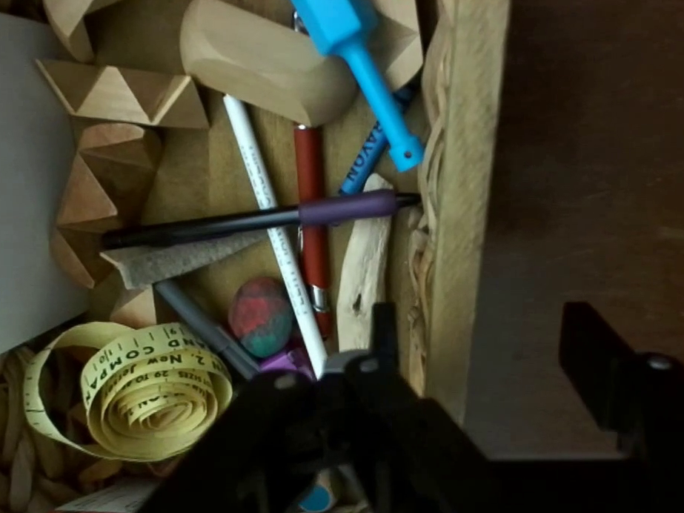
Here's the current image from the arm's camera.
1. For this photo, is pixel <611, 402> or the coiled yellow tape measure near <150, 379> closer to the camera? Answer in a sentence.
Between pixel <611, 402> and the coiled yellow tape measure near <150, 379>, the one closer to the camera is pixel <611, 402>.
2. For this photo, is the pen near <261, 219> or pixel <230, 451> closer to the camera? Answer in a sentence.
Between the pen near <261, 219> and pixel <230, 451>, the one closer to the camera is pixel <230, 451>.
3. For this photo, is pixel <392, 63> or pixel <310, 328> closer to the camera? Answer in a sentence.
Between pixel <392, 63> and pixel <310, 328>, the one closer to the camera is pixel <392, 63>.
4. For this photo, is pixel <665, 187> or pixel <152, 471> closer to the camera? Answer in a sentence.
Between pixel <665, 187> and pixel <152, 471>, the one closer to the camera is pixel <665, 187>.
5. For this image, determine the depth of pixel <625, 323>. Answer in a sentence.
Relative to the camera, pixel <625, 323> sits at a depth of 9.1 in.
